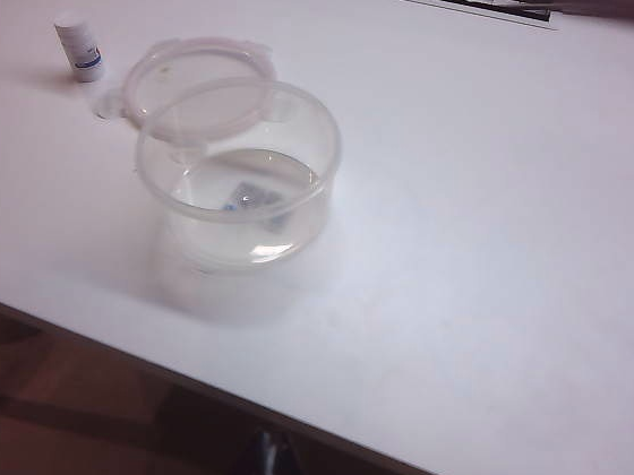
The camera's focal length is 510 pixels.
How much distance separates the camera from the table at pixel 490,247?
About 16.7 inches.
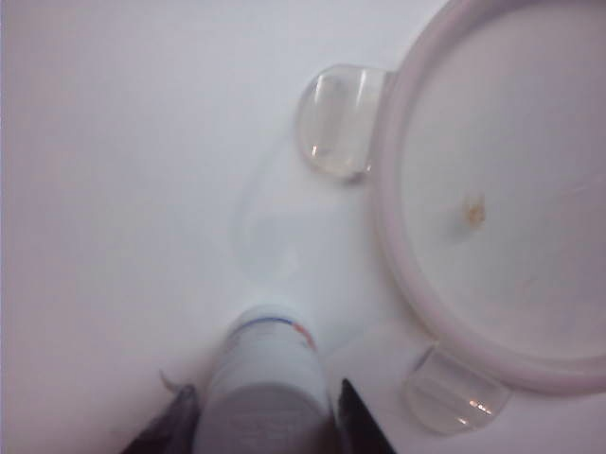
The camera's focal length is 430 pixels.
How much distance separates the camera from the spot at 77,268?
About 5.8 inches.
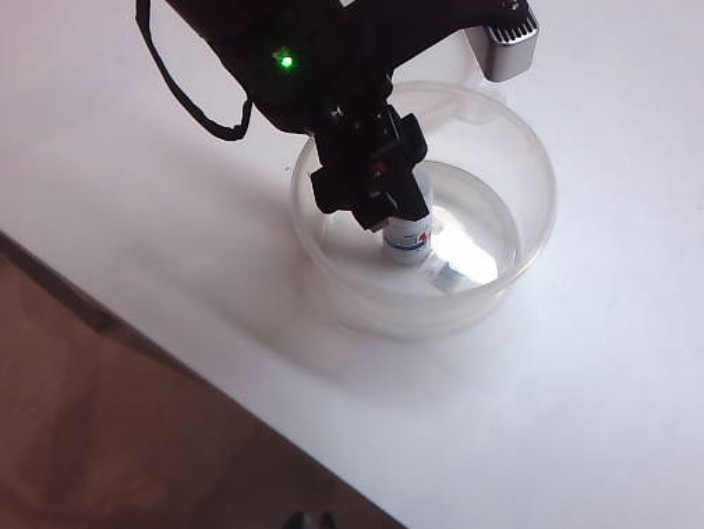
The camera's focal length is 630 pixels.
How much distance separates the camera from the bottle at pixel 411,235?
About 16.0 inches.
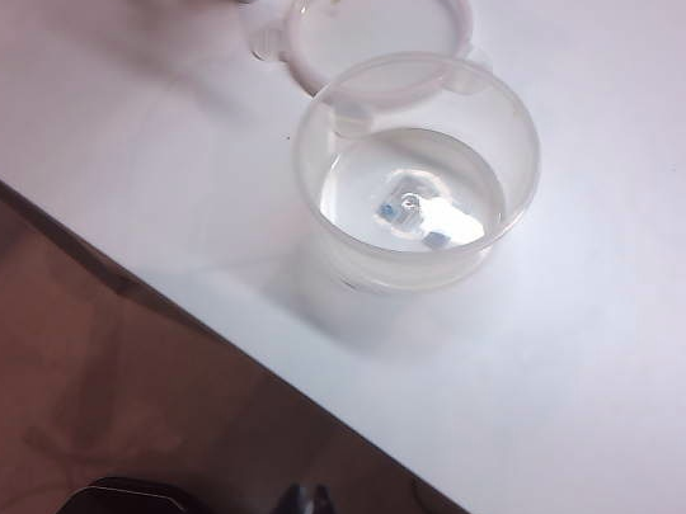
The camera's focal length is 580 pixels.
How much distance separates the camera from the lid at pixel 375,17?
About 20.0 inches.
